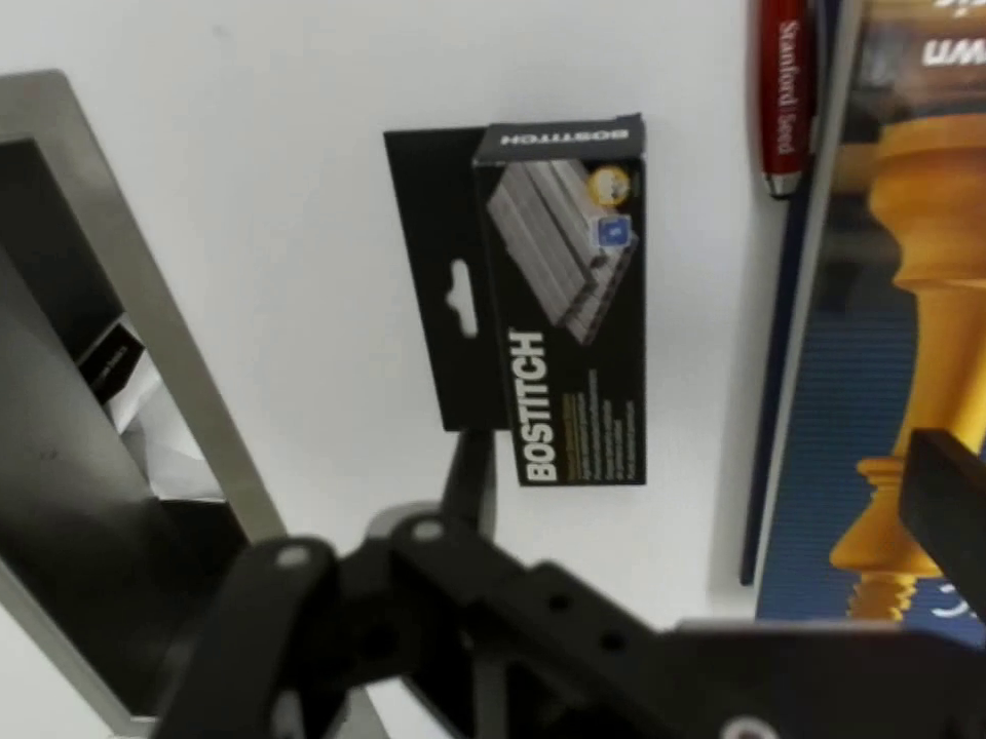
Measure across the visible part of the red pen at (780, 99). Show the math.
True size ≈ 1.3 cm
Opposite edges: (758, 99), (812, 99)
Apparent size = 812 - 758 = 54 px
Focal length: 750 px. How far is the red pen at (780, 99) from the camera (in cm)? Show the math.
Distance = focal length × true size / apparent size = 750 × 1.3 / 54 = 18.1 cm
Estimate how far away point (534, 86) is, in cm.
19.8
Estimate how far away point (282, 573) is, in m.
0.102
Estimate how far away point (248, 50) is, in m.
0.200
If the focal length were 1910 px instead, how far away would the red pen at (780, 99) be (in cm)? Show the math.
Distance = focal length × true size / apparent size = 1910 × 1.3 / 54 = 46.0 cm
